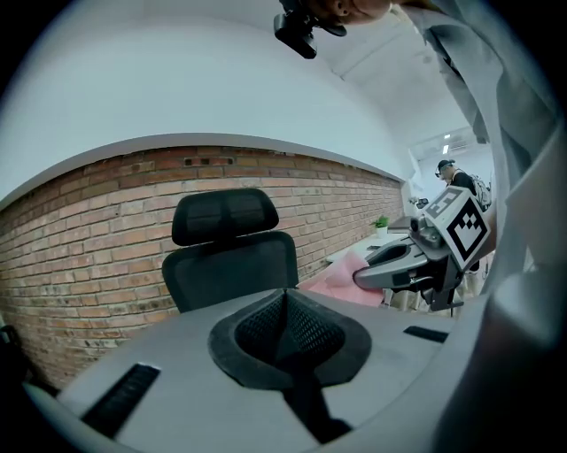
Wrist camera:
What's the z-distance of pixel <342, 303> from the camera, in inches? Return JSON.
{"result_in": 3}

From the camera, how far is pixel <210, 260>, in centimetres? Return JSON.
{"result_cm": 46}

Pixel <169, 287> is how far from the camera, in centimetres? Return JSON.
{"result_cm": 37}

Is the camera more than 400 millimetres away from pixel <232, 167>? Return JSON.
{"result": true}

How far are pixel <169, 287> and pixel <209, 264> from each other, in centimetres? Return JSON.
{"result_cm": 18}

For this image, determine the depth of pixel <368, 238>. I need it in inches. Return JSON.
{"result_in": 53}

